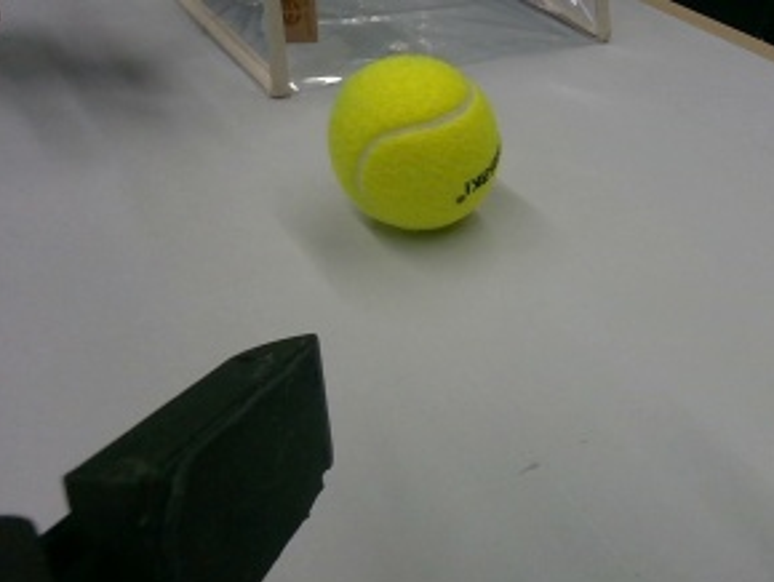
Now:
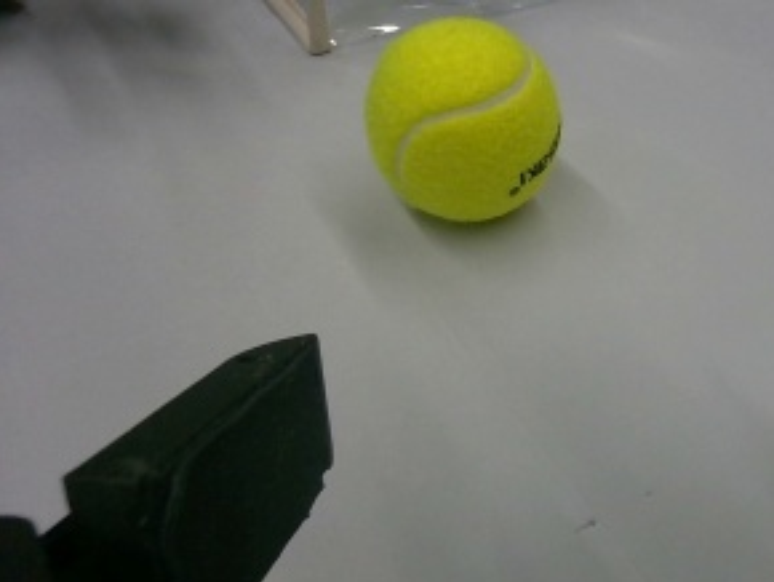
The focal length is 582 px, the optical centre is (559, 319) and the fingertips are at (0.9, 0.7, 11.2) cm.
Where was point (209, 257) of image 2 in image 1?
[184, 265]
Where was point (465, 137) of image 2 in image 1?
[418, 150]
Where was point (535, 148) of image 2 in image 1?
[478, 161]
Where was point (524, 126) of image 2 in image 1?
[468, 142]
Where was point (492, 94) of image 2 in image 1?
[440, 114]
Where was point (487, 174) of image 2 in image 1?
[437, 183]
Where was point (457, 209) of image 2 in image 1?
[411, 216]
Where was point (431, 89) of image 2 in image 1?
[388, 109]
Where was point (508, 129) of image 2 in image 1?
[455, 144]
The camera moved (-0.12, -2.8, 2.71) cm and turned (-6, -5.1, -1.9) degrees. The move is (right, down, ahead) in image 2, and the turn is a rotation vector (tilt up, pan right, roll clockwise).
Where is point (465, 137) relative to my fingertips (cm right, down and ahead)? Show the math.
In image 1: (418, 150)
Lens distortion: small
With the camera's turn undone = (418, 150) rotated by (6, 5.1, 1.9) degrees = (474, 81)
Shift in y = 81 − 137 = -56 px
Pixels from centre = 81 − 319 = -238 px
Depth = (focal length × move down − pixels from centre × move ahead) / shift = (582 × (-2.8) − (-238) × 2.71) / (-56) = (-1629.6 − (-644.98)) / (-56) = -984.62 / (-56) = 17.6 cm
Right of the camera = (x − centre x) × depth / focal length = (465 − 559) × 17.6 / 582 = -2.8 cm
Down from the camera = (y − centre y) × depth / focal length = (137 − 319) × 17.6 / 582 = -5.5 cm
From the fingertips = (right, down, depth) − fingertips = (-2.8, -5.5, 17.6) − (0.9, 0.7, 11.2) = (-3.7, -6.2, 6.4) cm
Would closing now pinch that exact spot? no
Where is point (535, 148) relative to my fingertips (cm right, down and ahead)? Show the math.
In image 1: (478, 161)
Lens distortion: small
With the camera's turn undone = (478, 161) rotated by (6, 5.1, 1.9) degrees = (535, 93)
Shift in y = 93 − 148 = -55 px
Pixels from centre = 93 − 319 = -226 px
Depth = (focal length × move down − pixels from centre × move ahead) / shift = (582 × (-2.8) − (-226) × 2.71) / (-55) = (-1629.6 − (-612.46)) / (-55) = -1017.14 / (-55) = 18.5 cm
Right of the camera = (x − centre x) × depth / focal length = (535 − 559) × 18.5 / 582 = -0.8 cm
Down from the camera = (y − centre y) × depth / focal length = (148 − 319) × 18.5 / 582 = -5.4 cm
From the fingertips = (right, down, depth) − fingertips = (-0.8, -5.4, 18.5) − (0.9, 0.7, 11.2) = (-1.7, -6.1, 7.3) cm
Would closing now pinch that exact spot? no
